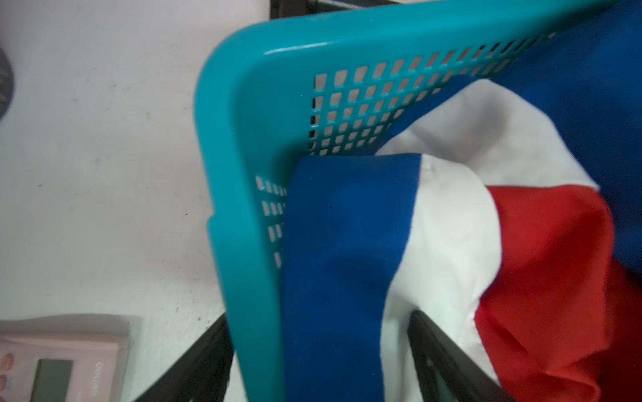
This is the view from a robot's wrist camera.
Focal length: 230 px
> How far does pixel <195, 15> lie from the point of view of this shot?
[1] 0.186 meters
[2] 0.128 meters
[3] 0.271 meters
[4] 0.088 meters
1
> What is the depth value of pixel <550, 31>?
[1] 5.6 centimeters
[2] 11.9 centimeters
2
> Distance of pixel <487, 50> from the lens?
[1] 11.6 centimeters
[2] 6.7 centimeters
1
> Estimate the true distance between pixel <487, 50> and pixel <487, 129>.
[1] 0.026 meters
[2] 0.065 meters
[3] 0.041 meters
3
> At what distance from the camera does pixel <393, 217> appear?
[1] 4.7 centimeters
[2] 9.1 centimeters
2
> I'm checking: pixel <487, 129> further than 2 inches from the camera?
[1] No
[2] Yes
2
